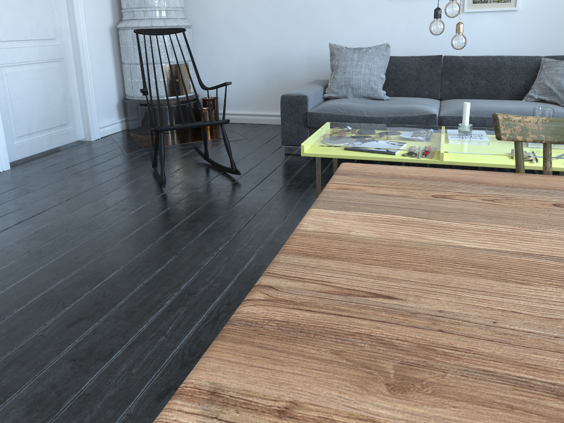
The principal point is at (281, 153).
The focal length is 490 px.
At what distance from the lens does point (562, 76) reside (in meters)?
3.53

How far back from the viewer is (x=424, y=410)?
0.37 meters

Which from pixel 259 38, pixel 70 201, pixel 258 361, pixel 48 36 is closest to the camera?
pixel 258 361

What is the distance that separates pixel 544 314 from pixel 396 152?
6.55 feet

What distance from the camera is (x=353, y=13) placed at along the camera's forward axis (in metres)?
4.55

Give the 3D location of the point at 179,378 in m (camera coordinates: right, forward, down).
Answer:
(-0.30, 1.43, 0.67)

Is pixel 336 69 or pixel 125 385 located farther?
pixel 336 69

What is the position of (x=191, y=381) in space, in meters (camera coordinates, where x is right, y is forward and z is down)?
(-0.08, 0.41, 0.19)

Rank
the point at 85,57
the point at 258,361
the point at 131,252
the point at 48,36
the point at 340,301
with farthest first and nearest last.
1. the point at 85,57
2. the point at 48,36
3. the point at 131,252
4. the point at 340,301
5. the point at 258,361

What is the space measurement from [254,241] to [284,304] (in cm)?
183

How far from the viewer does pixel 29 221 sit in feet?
8.72

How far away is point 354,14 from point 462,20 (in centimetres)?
96

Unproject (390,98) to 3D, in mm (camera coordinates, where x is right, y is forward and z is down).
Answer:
(885, 3964, -448)

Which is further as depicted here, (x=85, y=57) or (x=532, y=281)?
(x=85, y=57)

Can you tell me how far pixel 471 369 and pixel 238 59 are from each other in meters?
4.79

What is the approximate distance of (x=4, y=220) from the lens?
105 inches

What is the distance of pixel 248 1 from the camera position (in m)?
4.83

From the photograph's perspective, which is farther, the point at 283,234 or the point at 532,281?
the point at 283,234

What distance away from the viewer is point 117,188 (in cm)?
316

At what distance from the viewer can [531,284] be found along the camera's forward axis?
55 cm

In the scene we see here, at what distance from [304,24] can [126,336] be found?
3679 mm

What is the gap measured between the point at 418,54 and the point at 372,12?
576mm

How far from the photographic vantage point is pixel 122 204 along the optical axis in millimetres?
2873
